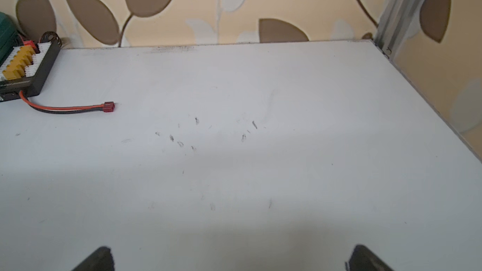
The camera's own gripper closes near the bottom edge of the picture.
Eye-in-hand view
1. left or right for the charging board located at [20, 71]
left
2. In the direction the fingers point, how far is the charging board located at [20, 71] ahead of the jaws in centimeters?
27.7
